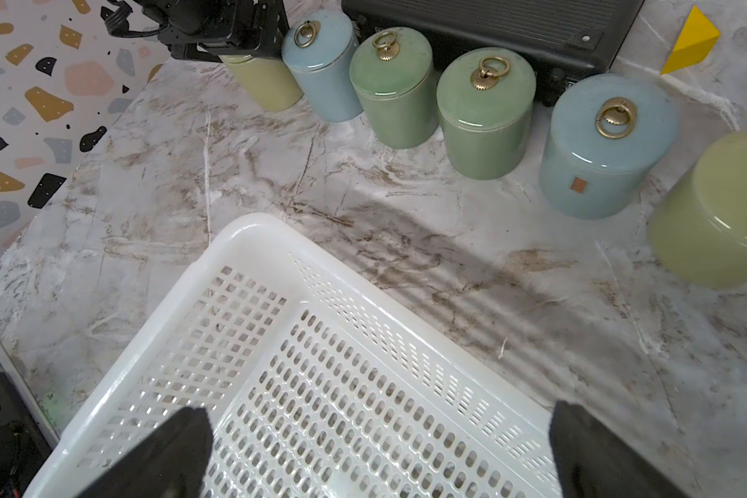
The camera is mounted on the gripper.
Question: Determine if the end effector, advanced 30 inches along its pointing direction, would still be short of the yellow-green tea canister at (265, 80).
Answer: Nope

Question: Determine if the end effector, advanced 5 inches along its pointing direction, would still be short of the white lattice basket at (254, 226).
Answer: Yep

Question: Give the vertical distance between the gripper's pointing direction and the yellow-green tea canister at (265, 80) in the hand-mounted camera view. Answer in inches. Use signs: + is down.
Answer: -1.3

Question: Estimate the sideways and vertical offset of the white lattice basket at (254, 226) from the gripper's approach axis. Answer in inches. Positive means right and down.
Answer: (-4.0, 1.7)

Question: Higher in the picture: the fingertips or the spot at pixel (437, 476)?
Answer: The fingertips

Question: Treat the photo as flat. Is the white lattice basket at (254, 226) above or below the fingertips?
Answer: Above

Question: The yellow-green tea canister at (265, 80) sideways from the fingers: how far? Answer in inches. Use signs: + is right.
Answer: -5.5

